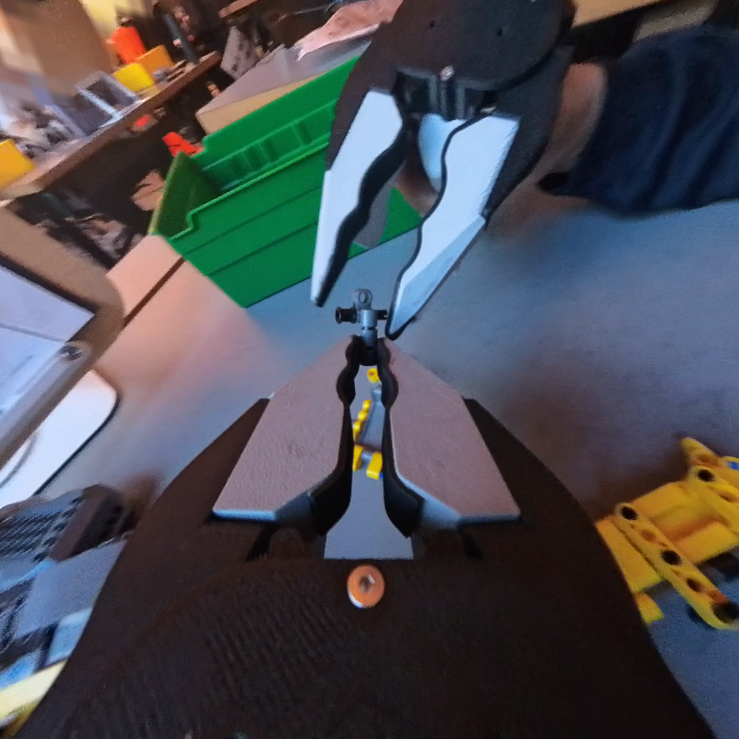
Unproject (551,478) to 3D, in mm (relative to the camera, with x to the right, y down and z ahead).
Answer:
(42, 25, 71)

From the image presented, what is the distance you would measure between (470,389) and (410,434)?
12.9 cm

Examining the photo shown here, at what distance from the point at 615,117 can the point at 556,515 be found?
0.252 metres

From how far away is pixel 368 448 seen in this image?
19.6cm

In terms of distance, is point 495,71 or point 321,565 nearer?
point 321,565

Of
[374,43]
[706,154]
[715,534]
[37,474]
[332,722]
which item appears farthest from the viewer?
[37,474]

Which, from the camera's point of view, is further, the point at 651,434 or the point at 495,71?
the point at 651,434

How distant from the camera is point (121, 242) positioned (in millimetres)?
2382

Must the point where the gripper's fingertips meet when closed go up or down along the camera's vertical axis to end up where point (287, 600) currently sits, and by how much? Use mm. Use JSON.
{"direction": "down", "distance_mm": 51}

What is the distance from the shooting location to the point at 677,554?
0.108m

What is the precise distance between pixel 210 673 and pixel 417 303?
13.0 cm

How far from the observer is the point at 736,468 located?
12.3cm

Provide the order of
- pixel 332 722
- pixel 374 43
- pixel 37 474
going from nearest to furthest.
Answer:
pixel 332 722, pixel 374 43, pixel 37 474

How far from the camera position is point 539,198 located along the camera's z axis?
0.280 m

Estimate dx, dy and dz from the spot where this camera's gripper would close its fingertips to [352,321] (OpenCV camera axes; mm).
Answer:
(-8, -7, -11)

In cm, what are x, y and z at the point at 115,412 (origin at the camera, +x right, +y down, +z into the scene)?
(-24.5, 4.2, 29.9)

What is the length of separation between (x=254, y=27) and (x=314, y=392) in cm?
392.4

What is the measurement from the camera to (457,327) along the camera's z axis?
0.229 m

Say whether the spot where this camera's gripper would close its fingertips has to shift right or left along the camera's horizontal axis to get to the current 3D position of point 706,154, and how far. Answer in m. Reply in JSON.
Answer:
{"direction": "right", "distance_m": 0.211}

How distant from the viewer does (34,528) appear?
7.69 inches

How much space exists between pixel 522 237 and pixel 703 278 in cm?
11.7

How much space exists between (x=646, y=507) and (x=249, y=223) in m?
0.308

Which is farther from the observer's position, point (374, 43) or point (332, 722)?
point (374, 43)

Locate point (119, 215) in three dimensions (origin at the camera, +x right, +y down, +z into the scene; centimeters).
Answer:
(-143.7, -88.6, 178.2)

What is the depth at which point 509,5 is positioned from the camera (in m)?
0.127

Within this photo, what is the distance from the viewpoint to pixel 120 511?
21.3 cm

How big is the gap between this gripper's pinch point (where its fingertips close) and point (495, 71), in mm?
122
